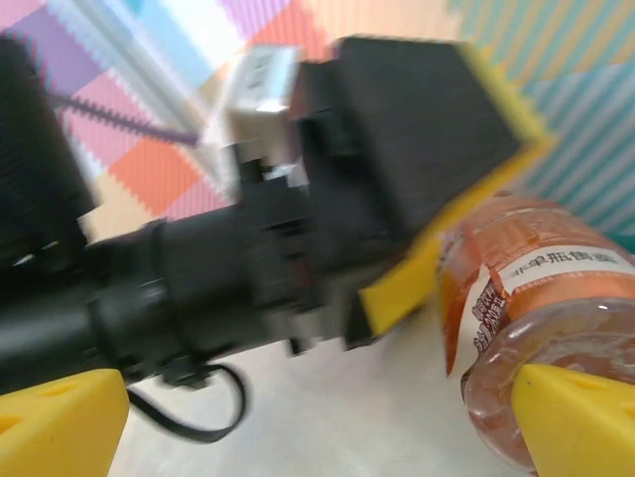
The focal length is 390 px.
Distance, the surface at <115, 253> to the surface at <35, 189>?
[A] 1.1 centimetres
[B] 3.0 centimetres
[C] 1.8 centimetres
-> [B]
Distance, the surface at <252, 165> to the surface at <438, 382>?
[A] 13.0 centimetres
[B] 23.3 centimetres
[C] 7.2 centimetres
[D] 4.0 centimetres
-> [A]
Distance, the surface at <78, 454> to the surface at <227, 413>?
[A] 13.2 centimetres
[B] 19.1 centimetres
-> [B]
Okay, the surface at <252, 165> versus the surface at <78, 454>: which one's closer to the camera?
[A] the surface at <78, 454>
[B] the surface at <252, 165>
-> [A]
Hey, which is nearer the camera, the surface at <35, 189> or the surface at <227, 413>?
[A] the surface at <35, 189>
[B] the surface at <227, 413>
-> [A]
